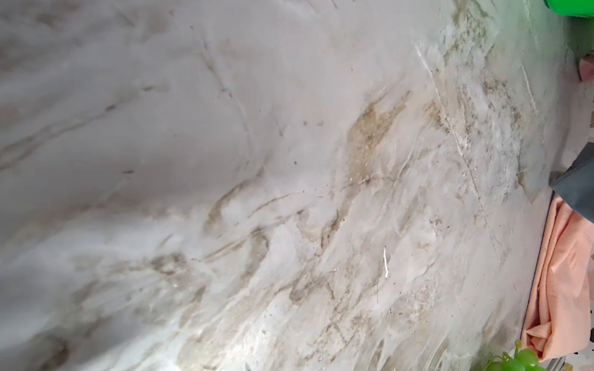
### How far back from the lens is pixel 275,308? I need it in centimetres. Answer in JSON.
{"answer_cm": 14.3}

### Is the distance from the camera to pixel 137,287 smaller than the distance from the camera to pixel 275,287? Answer in JSON.
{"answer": true}

### Give the depth of pixel 228,324 relative to the camera. I need it in centimetres. Answer in JSON.
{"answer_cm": 12.9}

### Any idea how far pixel 383,59 is from pixel 275,287? I need it in centimetres. Answer in JSON.
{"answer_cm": 11.9}

